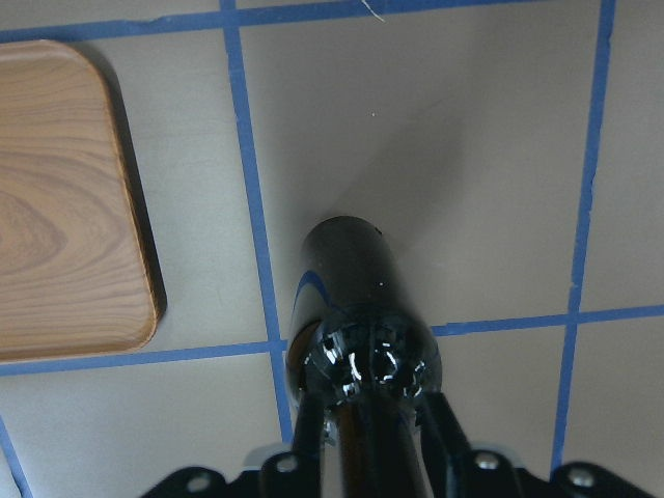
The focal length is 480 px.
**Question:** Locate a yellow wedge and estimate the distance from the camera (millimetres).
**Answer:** I can't find the yellow wedge in this picture.

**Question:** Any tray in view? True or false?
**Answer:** True

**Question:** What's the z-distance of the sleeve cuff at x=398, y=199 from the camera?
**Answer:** I can't tell, because I don't see any sleeve cuff.

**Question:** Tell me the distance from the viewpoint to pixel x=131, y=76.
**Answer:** ~313 mm

